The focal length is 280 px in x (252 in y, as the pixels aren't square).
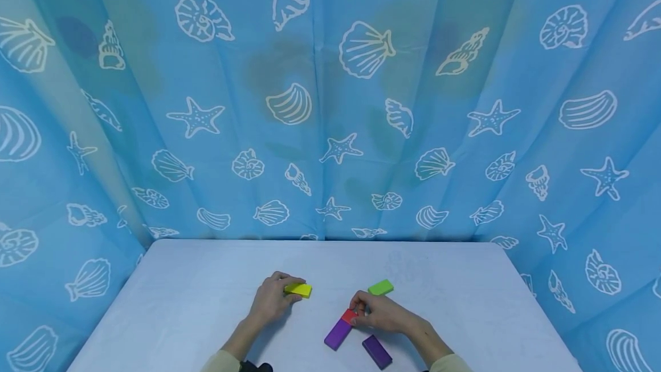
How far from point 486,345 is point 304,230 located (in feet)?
1.671

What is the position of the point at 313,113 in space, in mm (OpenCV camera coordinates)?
(-34, -159, 559)

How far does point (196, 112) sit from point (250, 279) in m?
0.462

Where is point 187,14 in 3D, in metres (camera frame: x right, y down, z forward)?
(-0.226, -0.298, 0.443)

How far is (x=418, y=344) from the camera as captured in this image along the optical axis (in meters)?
0.499

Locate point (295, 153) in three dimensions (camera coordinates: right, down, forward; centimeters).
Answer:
(-8.0, -8.3, 63.8)

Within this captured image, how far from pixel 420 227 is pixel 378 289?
23.0 centimetres

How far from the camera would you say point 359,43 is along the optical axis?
18.95 inches

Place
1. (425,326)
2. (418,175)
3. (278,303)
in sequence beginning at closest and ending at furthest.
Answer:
(425,326)
(278,303)
(418,175)

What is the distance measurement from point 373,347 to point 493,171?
518 millimetres

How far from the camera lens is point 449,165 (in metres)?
0.674

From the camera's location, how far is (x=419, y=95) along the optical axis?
54.0 cm

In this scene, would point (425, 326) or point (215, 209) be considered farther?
point (215, 209)

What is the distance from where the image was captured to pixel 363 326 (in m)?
0.606

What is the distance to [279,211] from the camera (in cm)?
76.1

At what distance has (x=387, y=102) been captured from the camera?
55.7 cm

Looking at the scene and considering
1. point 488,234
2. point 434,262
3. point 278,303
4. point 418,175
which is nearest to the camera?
point 278,303

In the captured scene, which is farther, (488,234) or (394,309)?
(488,234)

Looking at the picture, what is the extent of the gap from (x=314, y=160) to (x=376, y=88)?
0.213 metres

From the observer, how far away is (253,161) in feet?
2.148

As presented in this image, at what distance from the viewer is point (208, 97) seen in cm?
53.7

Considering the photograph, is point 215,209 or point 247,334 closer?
point 247,334

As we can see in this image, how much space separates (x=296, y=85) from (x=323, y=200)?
32.4 cm
